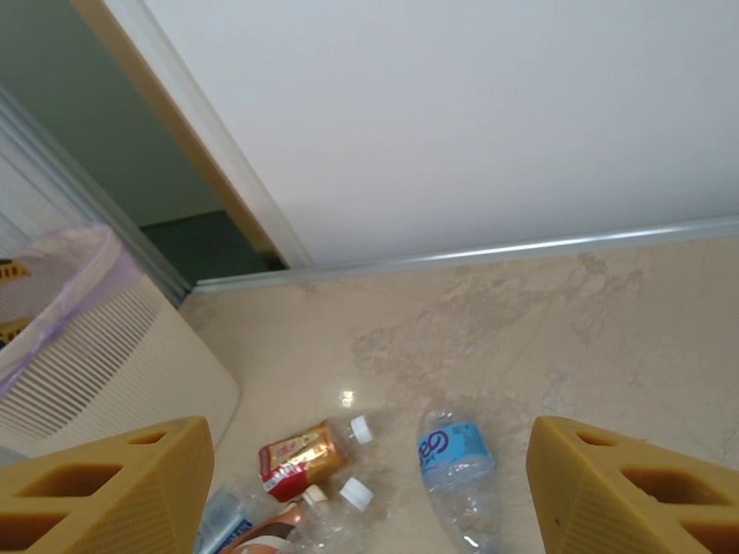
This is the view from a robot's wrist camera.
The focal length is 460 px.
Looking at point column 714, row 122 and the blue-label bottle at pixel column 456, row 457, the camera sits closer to the blue-label bottle at pixel column 456, row 457.
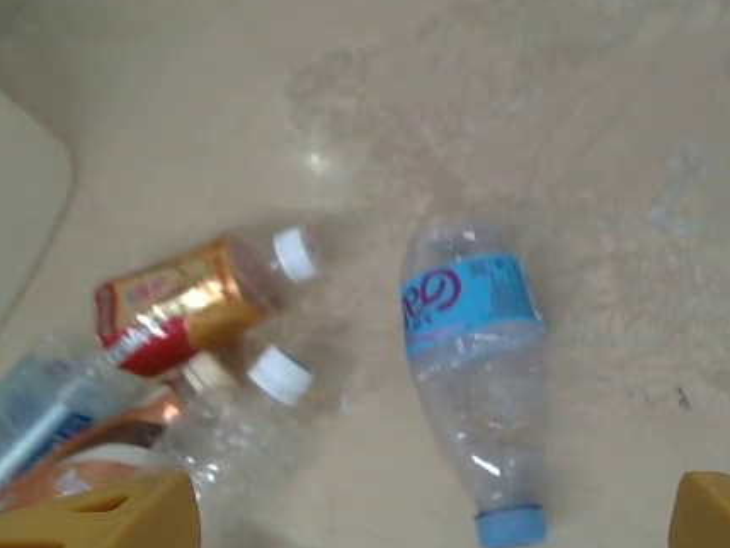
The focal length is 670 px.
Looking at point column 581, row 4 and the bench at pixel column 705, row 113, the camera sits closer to the bench at pixel column 705, row 113.
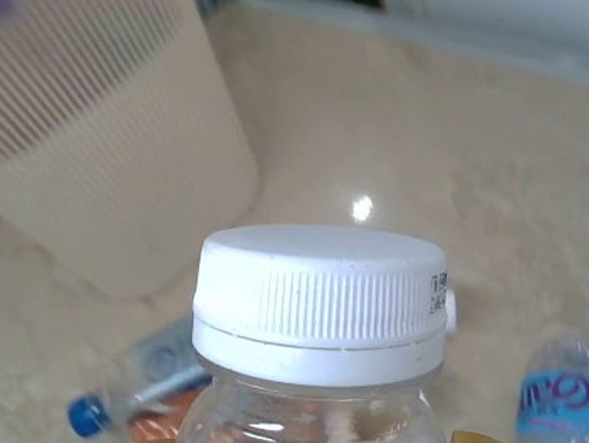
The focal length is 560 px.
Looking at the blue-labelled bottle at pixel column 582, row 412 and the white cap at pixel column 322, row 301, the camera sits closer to the white cap.
